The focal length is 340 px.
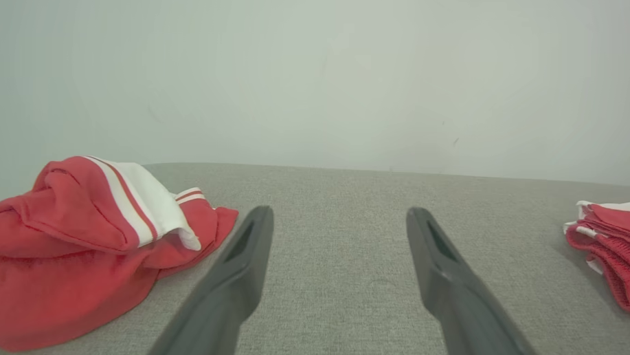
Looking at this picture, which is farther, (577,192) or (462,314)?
(577,192)

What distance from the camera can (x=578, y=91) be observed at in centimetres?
59.4

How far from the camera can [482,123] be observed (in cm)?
62.2

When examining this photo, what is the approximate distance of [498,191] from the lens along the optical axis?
0.429 m

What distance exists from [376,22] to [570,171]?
0.499m

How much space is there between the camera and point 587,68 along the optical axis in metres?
0.575

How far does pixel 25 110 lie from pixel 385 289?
73.3cm

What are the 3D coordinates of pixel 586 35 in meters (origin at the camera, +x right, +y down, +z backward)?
(0.468, -0.246, -0.553)

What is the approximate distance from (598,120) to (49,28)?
1005 millimetres

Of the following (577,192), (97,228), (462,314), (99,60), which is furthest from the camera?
(99,60)

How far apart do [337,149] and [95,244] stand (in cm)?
48.5

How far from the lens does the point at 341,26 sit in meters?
0.556

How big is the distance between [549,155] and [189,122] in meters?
0.702

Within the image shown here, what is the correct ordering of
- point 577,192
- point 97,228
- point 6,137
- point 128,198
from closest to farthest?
1. point 97,228
2. point 128,198
3. point 577,192
4. point 6,137

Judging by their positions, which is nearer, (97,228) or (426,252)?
(426,252)

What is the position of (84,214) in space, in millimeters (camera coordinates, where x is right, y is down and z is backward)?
(-143, 23, -210)

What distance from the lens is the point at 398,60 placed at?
22.74 inches

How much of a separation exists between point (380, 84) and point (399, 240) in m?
0.360

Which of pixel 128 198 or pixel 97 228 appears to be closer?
pixel 97 228

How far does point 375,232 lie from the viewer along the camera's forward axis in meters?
0.325

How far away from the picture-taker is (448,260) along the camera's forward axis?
8.4 cm

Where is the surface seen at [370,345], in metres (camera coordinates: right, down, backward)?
(0.037, 0.112, -0.221)

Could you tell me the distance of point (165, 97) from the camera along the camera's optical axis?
61.1 centimetres
